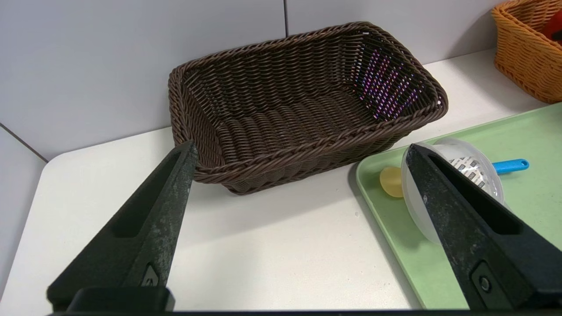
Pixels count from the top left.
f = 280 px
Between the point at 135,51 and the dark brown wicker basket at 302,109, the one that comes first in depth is the point at 135,51.
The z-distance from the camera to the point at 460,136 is 39 cm.
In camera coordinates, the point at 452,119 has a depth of 42 cm.
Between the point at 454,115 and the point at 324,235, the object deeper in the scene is the point at 454,115.
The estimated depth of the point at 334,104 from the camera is 44 cm.
